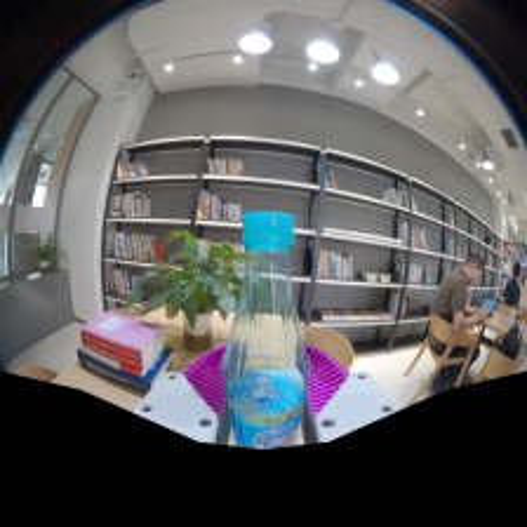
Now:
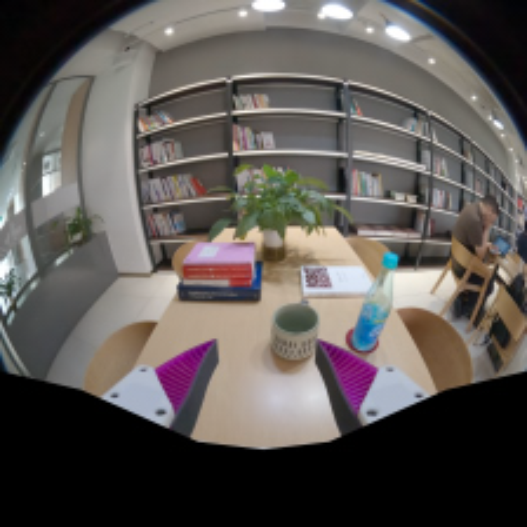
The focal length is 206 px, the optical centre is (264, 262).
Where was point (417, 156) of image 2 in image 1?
[394, 231]
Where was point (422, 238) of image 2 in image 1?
[395, 319]
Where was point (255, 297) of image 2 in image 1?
[145, 390]
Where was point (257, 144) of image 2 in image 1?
[222, 215]
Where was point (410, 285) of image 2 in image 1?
[380, 370]
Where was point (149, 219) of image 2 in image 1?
[109, 273]
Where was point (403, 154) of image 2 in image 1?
[379, 229]
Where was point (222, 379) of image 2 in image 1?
out of view
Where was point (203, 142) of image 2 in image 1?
[172, 204]
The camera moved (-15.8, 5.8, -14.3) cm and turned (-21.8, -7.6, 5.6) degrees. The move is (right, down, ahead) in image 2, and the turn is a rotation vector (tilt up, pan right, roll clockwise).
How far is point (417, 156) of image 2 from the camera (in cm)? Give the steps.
Same point in image 1: (394, 231)
Lens distortion: too large to triangulate
Estimated depth ~ 168.1 cm
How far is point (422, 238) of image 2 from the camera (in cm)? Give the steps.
Same point in image 1: (395, 319)
Lens distortion: too large to triangulate
Estimated depth ~ 188.0 cm
